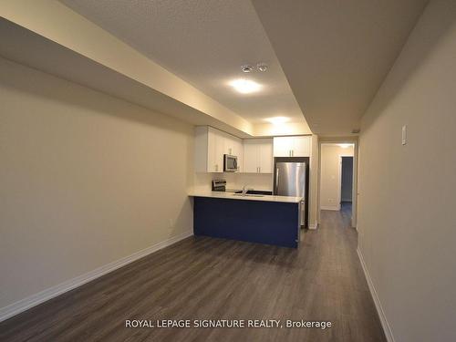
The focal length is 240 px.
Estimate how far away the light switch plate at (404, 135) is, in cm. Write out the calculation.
Edge pixels: (404, 125), (404, 145)
Actual span: about 13.4 cm
Span in the image = 145 - 125 = 20 px
Distance from the camera = focal length * actual span / span in the image = 240 * 13.4 / 20 = 160.8 cm
